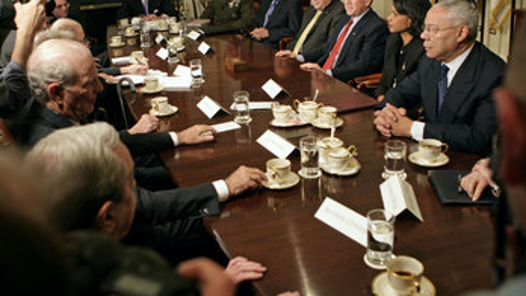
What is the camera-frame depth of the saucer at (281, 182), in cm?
185.8
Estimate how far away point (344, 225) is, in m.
1.598
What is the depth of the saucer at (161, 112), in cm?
282.1
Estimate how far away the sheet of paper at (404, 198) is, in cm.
160.8
